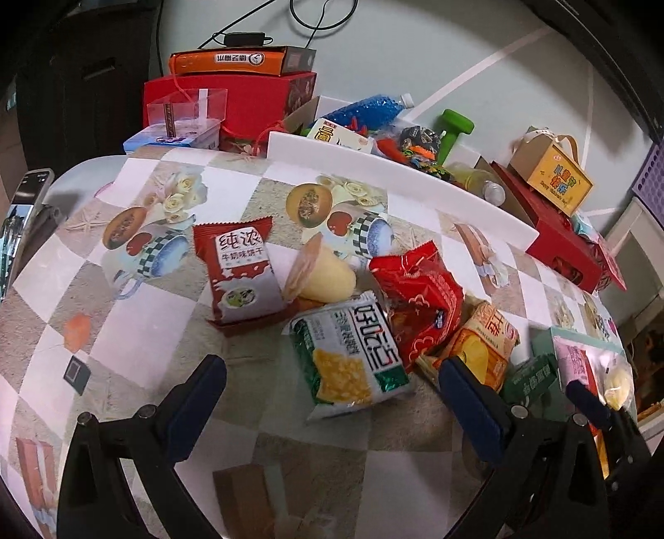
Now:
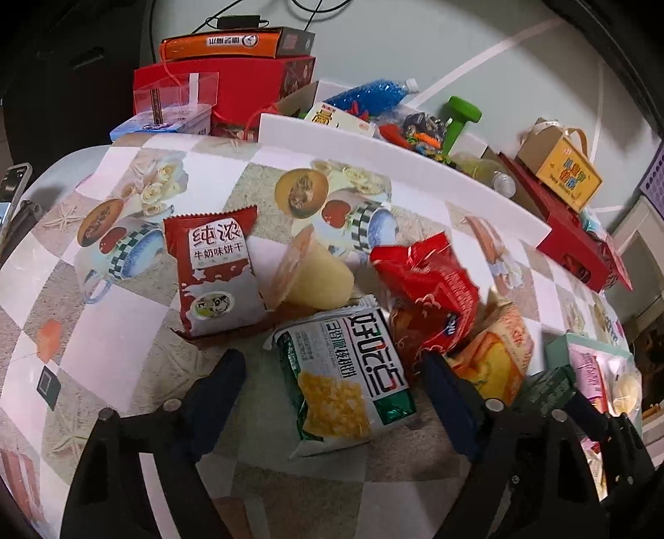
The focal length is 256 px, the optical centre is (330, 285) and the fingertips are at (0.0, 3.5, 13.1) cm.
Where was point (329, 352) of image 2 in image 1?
[337, 334]
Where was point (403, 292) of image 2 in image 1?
[398, 294]
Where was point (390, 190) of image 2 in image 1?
[386, 202]
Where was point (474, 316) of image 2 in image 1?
[459, 312]
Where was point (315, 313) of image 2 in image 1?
[324, 305]
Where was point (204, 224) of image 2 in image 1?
[228, 231]
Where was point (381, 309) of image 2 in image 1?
[379, 303]
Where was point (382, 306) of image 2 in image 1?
[380, 301]
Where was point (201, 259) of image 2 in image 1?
[228, 260]
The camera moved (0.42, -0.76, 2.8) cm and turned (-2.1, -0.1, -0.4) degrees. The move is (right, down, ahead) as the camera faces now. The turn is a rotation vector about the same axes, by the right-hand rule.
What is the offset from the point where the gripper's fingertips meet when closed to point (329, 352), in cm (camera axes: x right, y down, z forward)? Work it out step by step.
Same point in image 1: (337, 334)
Lens distortion: small
With the camera's turn undone = (337, 334) rotated by (2.1, 0.1, 0.4) degrees = (337, 324)
Shift in y = 324 - 352 = -28 px
Pixels from centre = 324 - 285 = 39 px
Depth = (focal length * move down - pixels from centre * move ahead) / shift = (256 * (-0.76) - 39 * 2.8) / (-28) = (-194.56 - 109.2) / (-28) = -303.76 / (-28) = 10.8 cm
Right of the camera = (x - centre x) * depth / focal length = (329 - 330) * 10.8 / 256 = 0.0 cm
Down from the camera = (y - centre y) * depth / focal length = (352 - 285) * 10.8 / 256 = 2.8 cm
From the fingertips = (right, down, depth) - fingertips = (0.0, 2.8, 10.8) - (0.0, 3.5, 13.1) = (0.0, -0.7, -2.3) cm
Between the fingers? maybe
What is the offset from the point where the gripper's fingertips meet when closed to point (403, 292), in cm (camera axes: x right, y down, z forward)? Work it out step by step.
Same point in image 1: (398, 294)
Lens distortion: small
With the camera's turn undone = (398, 294) rotated by (2.1, 0.1, 0.4) degrees = (398, 285)
Shift in y = 285 - 292 = -7 px, too small to triangulate
Depth ~ 12.0 cm
Right of the camera = (x - centre x) * depth / focal length = (403 - 330) * 12.0 / 256 = 3.4 cm
Down from the camera = (y - centre y) * depth / focal length = (292 - 285) * 12.0 / 256 = 0.3 cm
From the fingertips = (right, down, depth) - fingertips = (3.4, 0.3, 12.0) - (0.0, 3.5, 13.1) = (3.4, -3.2, -1.1) cm
Between the fingers? no
